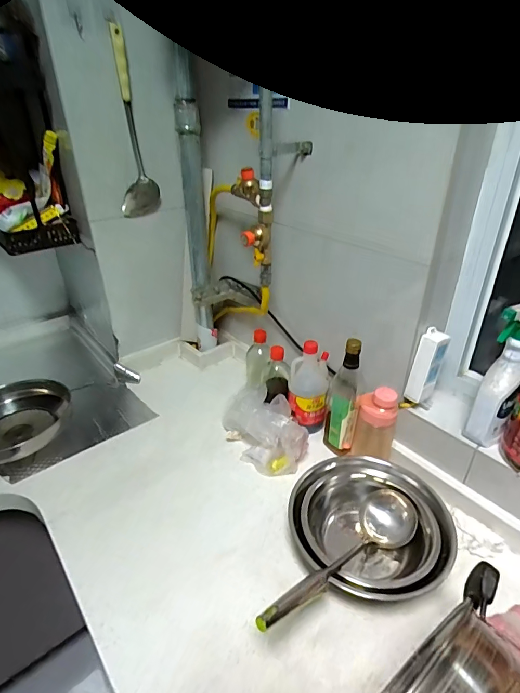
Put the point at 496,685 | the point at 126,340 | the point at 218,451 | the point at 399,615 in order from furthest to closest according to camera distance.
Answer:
the point at 126,340
the point at 218,451
the point at 399,615
the point at 496,685

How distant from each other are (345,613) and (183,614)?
0.229m

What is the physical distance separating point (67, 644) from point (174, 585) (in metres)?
0.857

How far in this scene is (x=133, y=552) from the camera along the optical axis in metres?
0.653

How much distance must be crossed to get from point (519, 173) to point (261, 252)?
43.6 cm

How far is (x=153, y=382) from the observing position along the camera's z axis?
1.052 m

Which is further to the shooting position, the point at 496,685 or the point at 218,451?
the point at 218,451

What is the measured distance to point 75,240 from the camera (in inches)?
38.10

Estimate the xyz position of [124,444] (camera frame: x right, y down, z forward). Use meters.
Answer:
(-0.286, 0.207, 0.853)

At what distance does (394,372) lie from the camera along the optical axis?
2.553 ft

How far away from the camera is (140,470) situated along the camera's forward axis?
793 millimetres

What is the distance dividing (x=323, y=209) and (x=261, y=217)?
135 millimetres

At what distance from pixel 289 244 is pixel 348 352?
30.8cm

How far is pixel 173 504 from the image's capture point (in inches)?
28.75

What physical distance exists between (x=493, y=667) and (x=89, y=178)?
1020 mm

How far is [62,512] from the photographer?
71.9 centimetres

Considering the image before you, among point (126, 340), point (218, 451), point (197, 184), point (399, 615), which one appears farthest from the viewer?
point (126, 340)

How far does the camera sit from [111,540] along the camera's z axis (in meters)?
0.677

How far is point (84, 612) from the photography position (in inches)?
22.32

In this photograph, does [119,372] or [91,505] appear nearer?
[91,505]

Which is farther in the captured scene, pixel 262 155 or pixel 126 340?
pixel 126 340

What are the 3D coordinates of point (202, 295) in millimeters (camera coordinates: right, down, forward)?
(-148, -129, 1034)

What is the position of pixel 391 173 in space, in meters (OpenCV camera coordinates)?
(0.227, -0.300, 0.701)
